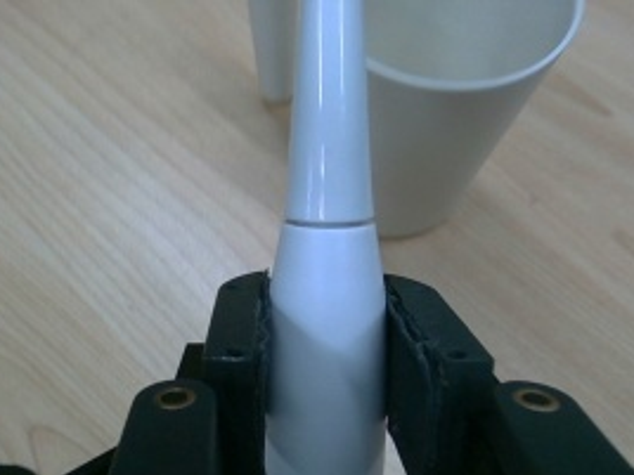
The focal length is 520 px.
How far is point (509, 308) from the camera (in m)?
0.208
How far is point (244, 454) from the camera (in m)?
0.077
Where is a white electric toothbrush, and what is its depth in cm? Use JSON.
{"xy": [325, 381], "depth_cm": 8.7}
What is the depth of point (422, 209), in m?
0.195
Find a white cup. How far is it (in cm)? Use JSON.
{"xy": [462, 53], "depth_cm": 17.7}
